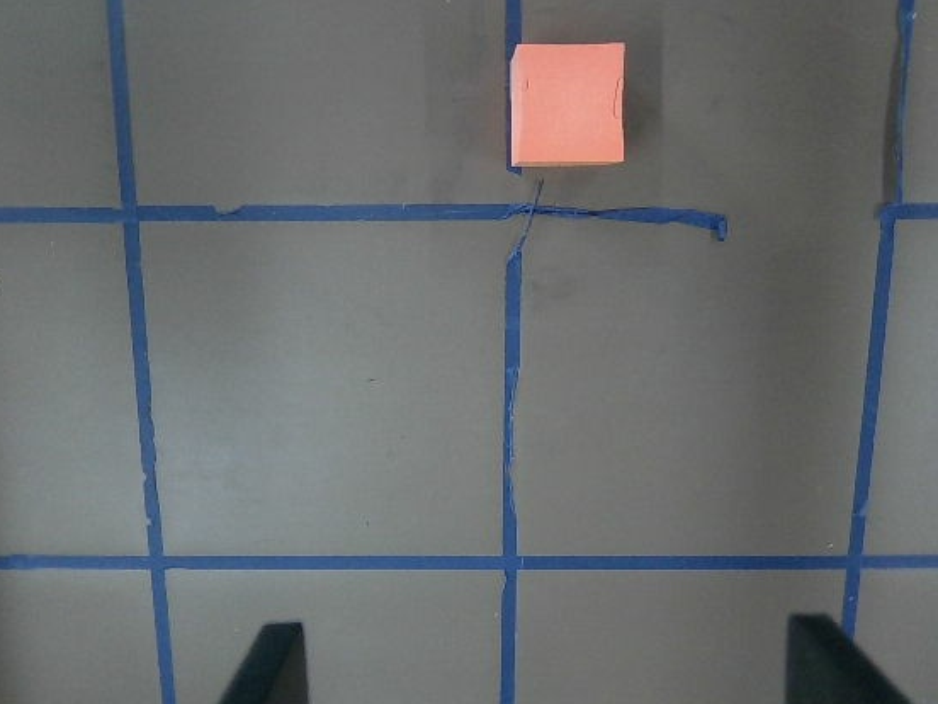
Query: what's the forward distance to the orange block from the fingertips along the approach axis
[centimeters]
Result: I'd say 28.9 cm.
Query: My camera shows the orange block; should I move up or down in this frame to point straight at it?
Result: It has to go up to point at the orange block.
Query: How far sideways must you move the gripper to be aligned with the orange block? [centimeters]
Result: Just about 3.1 cm to the right.
